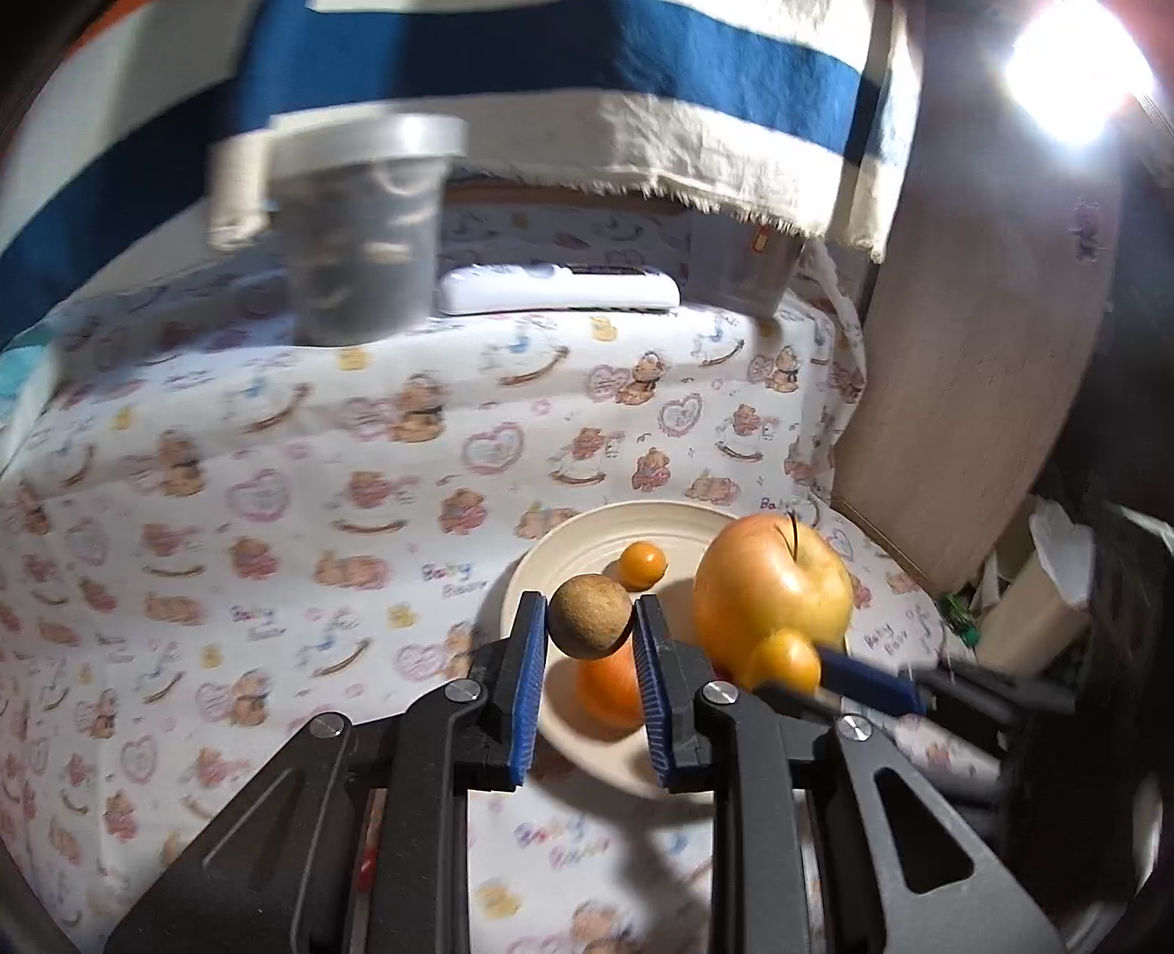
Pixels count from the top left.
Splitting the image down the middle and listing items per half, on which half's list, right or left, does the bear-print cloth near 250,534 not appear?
right
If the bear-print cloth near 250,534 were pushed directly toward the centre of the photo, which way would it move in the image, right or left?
right
